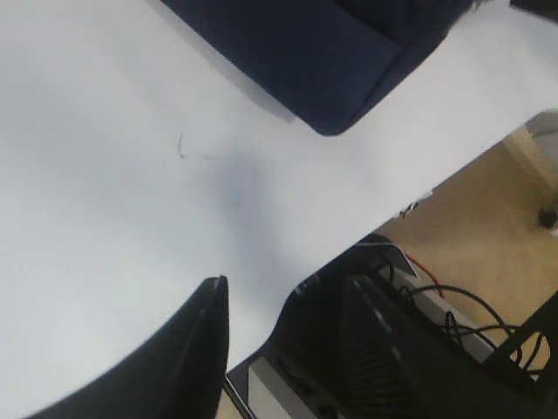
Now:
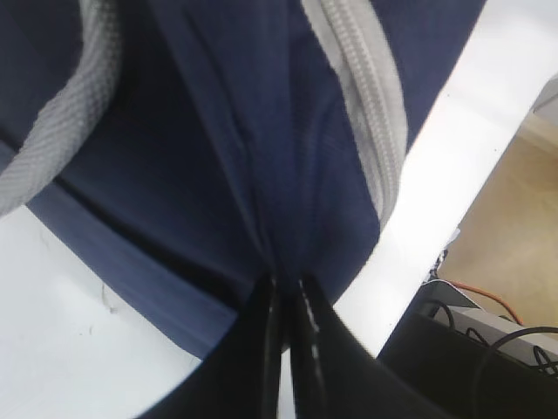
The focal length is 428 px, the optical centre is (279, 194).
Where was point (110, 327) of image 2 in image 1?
[174, 167]
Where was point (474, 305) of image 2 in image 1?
[413, 273]
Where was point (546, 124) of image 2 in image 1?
[539, 149]
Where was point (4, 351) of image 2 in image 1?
[99, 156]
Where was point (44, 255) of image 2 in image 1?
[143, 100]
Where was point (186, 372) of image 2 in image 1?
[216, 215]
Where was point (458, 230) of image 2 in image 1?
[431, 193]
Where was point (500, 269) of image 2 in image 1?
[446, 255]
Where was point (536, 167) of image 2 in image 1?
[514, 183]
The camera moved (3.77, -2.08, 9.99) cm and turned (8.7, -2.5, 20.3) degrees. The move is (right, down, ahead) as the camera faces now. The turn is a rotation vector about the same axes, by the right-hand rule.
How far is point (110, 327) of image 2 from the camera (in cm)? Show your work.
In image 1: (174, 167)
Lens distortion: small
Without the rotation = (174, 167) rotated by (-8.7, 2.5, -20.3) degrees = (201, 266)
Disparity in x = 201 - 110 = 91 px
Pixels from centre = 201 - 279 = -78 px
Depth = (focal length · move right - pixels from centre · move ahead) / disparity = (428 · 3.77 - (-78) · 9.99) / 91 = (1613.56 - (-779.22)) / 91 = 2392.78 / 91 = 26.3 cm
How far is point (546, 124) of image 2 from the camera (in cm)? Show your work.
In image 1: (539, 149)
Lens distortion: small
Without the rotation = (539, 149) rotated by (-8.7, 2.5, -20.3) degrees = (538, 121)
Disparity in x = 538 - 546 = -8 px, too small to triangulate
Depth by eye ≈ 119.9 cm
